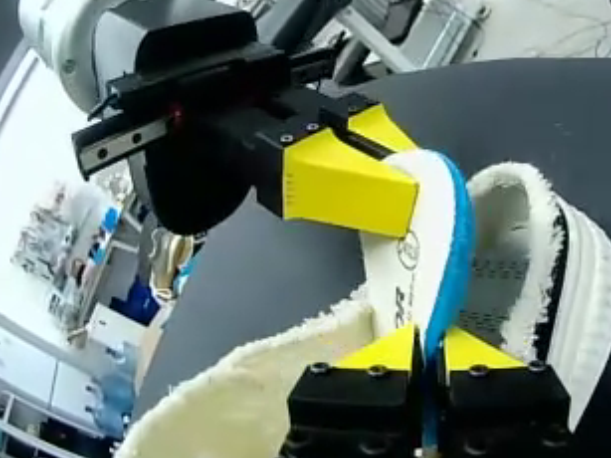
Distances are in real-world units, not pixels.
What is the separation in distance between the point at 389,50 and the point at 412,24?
9.22 inches

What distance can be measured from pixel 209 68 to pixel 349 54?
197.2 cm

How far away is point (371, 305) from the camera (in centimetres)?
14.6

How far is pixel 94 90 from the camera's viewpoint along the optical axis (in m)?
0.213

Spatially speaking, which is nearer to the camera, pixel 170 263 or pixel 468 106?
pixel 468 106

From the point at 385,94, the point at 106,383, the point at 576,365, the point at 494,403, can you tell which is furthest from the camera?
the point at 106,383

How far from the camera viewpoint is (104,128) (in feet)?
0.463

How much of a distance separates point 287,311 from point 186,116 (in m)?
0.209

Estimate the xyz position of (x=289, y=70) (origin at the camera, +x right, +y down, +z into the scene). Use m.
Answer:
(-0.009, -0.067, 0.174)

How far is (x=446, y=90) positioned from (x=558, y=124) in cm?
11.5

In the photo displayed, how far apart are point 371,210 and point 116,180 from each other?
496.7cm

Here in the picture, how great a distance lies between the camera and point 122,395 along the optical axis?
324.9 cm

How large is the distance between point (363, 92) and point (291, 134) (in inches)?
11.77

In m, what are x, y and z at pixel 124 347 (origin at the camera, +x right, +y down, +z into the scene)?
(-1.668, 1.058, 3.420)

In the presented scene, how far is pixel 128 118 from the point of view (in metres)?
0.148

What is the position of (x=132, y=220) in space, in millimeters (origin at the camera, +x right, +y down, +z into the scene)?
(-1868, -42, 4231)

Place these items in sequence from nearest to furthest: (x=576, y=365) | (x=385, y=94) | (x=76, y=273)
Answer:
(x=576, y=365) → (x=385, y=94) → (x=76, y=273)

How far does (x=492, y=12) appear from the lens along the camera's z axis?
1.658m

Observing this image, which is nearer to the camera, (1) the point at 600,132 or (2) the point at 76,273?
(1) the point at 600,132

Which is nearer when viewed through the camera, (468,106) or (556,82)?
(556,82)

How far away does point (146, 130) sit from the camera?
0.150 m

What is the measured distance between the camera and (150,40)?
0.152 meters

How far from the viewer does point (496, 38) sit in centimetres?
154.1
